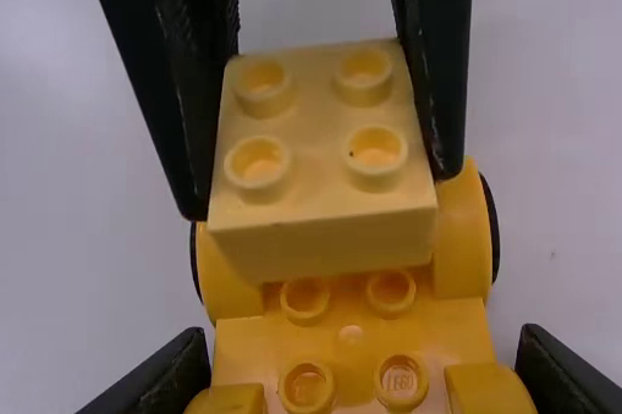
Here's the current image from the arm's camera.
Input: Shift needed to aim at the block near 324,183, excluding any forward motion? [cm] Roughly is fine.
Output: left by 1 centimeter, then up by 4 centimeters
